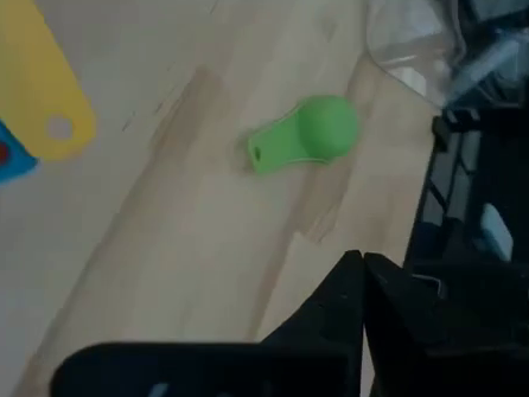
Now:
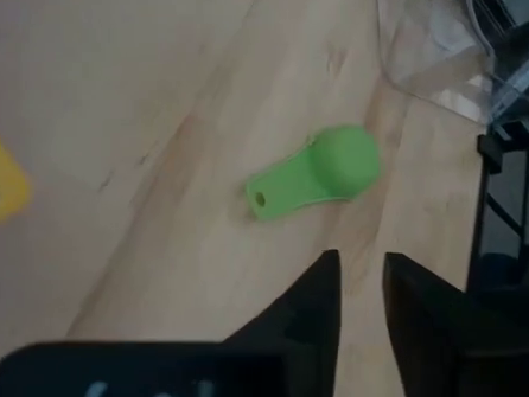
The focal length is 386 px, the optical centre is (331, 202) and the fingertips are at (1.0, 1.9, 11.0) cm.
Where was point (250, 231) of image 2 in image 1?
[246, 182]
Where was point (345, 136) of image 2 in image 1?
[332, 106]
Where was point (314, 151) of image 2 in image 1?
[303, 115]
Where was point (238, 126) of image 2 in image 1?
[242, 84]
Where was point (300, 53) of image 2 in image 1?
[298, 23]
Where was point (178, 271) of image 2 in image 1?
[186, 213]
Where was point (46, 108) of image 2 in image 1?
[80, 52]
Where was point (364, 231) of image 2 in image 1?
[335, 192]
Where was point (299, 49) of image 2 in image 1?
[297, 18]
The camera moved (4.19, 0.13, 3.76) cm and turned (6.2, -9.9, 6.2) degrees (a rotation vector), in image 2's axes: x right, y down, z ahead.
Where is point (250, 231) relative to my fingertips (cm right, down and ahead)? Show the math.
Match in image 1: (246, 182)
Lens distortion: small
With the camera's turn undone = (246, 182) rotated by (-6.2, 9.9, -6.2) degrees = (315, 229)
Disparity in x = 315 − 250 = 65 px
Pixels from centre = 315 − 331 = -16 px
Depth = (focal length × move right − pixels from centre × move ahead) / disparity = (386 × 4.19 − (-16) × 3.76) / 65 = (1617.34 − (-60.16)) / 65 = 1677.5 / 65 = 25.8 cm
Right of the camera = (x − centre x) × depth / focal length = (250 − 331) × 25.8 / 386 = -5.4 cm
Down from the camera = (y − centre y) × depth / focal length = (231 − 202) × 25.8 / 386 = 1.9 cm
From the fingertips = (right, down, depth) − fingertips = (-5.4, 1.9, 25.8) − (1.0, 1.9, 11.0) = (-6.4, 0.0, 14.8) cm
Between the fingers? no
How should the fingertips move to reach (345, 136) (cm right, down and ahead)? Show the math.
Match in image 1: (332, 106)
Lens distortion: small
With the camera's turn undone = (332, 106) rotated by (-6.2, 9.9, -6.2) degrees = (390, 145)
Disparity in x = 390 − 345 = 45 px
Pixels from centre = 390 − 331 = 59 px
Depth = (focal length × move right − pixels from centre × move ahead) / disparity = (386 × 4.19 − 59 × 3.76) / 45 = (1617.34 − 221.84) / 45 = 1395.5 / 45 = 31.0 cm
Right of the camera = (x − centre x) × depth / focal length = (345 − 331) × 31.0 / 386 = 1.1 cm
Down from the camera = (y − centre y) × depth / focal length = (136 − 202) × 31.0 / 386 = -5.3 cm
From the fingertips = (right, down, depth) − fingertips = (1.1, -5.3, 31.0) − (1.0, 1.9, 11.0) = (0.1, -7.2, 20.0) cm
Between the fingers? no
